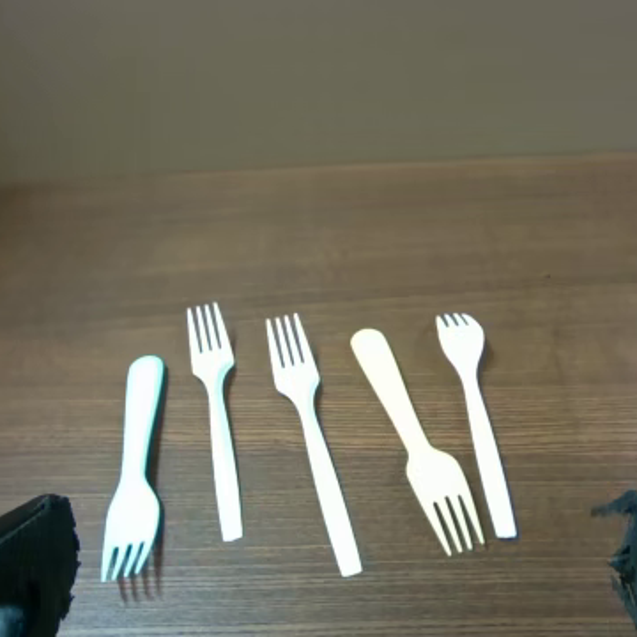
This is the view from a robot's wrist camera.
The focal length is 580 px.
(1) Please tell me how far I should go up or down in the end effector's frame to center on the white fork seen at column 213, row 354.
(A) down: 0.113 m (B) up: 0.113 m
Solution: A
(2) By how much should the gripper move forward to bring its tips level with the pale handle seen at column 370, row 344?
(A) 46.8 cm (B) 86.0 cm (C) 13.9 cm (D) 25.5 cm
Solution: D
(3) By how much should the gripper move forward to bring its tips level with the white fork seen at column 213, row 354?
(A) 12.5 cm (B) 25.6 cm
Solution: B
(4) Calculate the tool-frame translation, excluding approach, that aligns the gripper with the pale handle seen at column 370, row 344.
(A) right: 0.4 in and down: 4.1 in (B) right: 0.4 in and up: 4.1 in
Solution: A
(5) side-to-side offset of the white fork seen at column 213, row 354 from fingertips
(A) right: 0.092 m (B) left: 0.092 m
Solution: B
